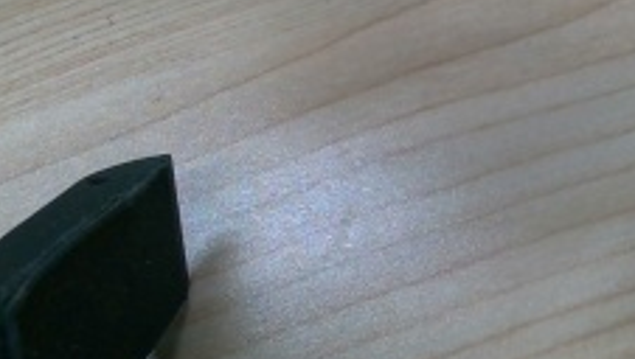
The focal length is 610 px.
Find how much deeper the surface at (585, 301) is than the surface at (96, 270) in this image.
2.2 cm

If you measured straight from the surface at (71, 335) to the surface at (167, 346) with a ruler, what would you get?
3.3 cm

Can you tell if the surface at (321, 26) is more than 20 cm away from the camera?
Nope

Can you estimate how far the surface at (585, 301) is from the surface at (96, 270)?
7.3 cm

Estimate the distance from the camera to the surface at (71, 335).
7.1 cm

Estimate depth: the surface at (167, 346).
10.2 cm

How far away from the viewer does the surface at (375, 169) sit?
11.0 cm

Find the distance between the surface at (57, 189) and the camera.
11.5 cm

